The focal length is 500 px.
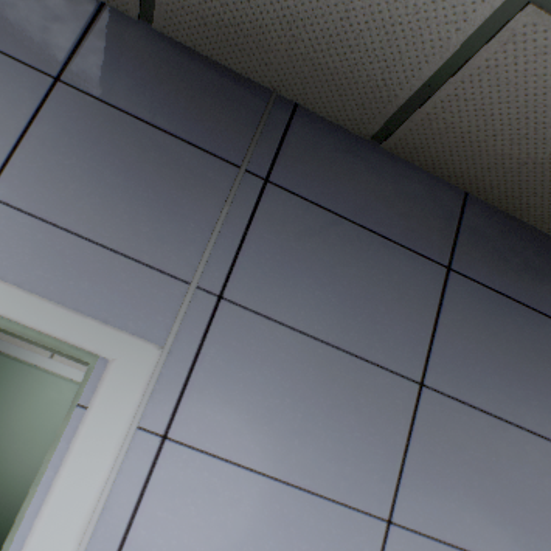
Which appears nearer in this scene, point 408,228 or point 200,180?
point 200,180

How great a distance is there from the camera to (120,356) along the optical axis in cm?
152

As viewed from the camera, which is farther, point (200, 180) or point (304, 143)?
point (304, 143)

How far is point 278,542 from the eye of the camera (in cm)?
155

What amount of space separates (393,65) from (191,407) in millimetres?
1305

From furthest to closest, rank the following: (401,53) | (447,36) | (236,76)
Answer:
(236,76) → (401,53) → (447,36)

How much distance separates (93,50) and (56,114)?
0.30 meters

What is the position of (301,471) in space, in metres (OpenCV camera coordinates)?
(0.08, 0.64, 1.63)

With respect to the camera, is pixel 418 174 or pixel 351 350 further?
pixel 418 174

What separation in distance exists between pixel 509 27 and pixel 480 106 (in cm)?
31

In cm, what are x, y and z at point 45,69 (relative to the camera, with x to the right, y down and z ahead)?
(-80, -72, 169)

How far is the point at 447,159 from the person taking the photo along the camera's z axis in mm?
2019

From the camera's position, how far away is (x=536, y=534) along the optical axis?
6.09 ft

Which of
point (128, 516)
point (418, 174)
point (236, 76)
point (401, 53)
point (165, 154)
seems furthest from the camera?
point (418, 174)

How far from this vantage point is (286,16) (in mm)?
1642

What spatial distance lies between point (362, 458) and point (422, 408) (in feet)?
0.99

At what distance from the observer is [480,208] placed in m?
2.17

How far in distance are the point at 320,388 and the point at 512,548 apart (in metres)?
0.91

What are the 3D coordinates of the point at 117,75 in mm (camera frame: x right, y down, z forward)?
(-578, -724, 1777)

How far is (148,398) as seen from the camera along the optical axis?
152 cm

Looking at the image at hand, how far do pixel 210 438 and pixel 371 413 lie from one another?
58 centimetres

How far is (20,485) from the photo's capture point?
403cm

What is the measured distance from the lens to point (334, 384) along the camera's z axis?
1.75m
